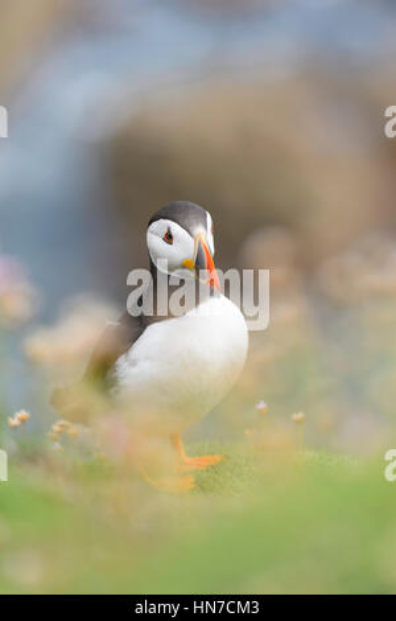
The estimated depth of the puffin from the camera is 86 centimeters.
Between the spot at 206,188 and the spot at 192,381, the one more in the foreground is the spot at 192,381.
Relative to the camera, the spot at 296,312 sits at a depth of 92 centimeters.
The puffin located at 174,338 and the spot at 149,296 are 5 centimeters apart.
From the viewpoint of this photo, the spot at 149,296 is 89 centimeters away.
